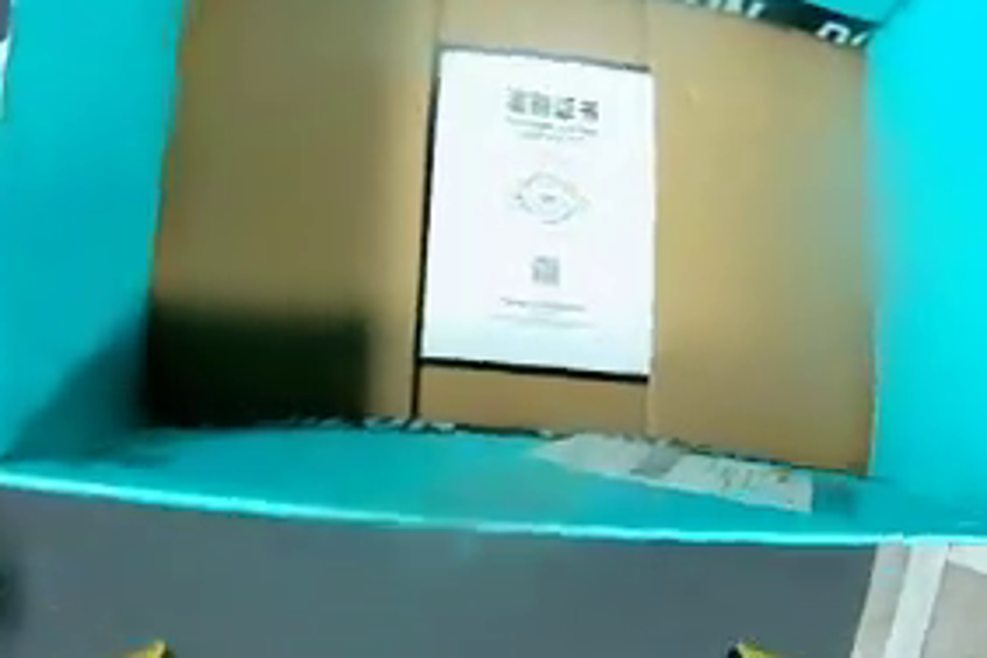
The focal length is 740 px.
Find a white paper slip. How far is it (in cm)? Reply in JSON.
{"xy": [544, 218], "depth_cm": 35.7}
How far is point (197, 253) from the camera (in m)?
0.351
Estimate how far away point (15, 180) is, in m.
0.211
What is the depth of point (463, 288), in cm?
35.8
